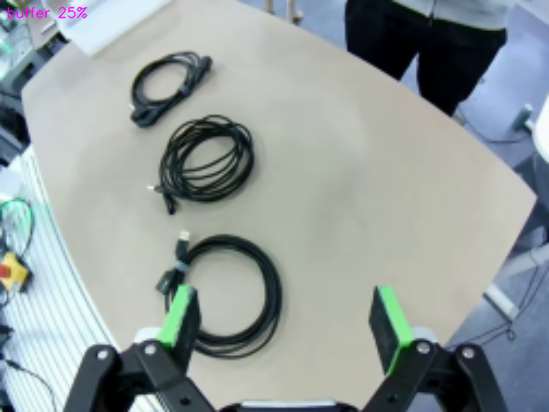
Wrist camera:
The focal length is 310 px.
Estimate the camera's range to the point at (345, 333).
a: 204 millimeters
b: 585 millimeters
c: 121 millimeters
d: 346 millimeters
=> d: 346 millimeters
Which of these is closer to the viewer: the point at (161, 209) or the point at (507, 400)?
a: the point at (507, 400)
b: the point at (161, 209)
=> b: the point at (161, 209)
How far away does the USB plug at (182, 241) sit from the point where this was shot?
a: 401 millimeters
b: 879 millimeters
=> a: 401 millimeters
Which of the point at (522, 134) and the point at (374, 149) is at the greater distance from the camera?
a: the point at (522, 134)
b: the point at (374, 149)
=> a: the point at (522, 134)
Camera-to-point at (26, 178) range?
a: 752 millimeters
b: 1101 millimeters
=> a: 752 millimeters
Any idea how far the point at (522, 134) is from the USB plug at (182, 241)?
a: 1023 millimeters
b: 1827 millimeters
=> b: 1827 millimeters
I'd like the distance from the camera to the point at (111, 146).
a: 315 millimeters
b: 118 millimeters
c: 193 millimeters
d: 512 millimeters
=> d: 512 millimeters
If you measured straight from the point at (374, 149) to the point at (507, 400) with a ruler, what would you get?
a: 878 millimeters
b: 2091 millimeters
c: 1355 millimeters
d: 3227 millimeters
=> c: 1355 millimeters
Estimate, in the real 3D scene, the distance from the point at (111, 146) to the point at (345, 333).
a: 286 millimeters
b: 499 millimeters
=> b: 499 millimeters
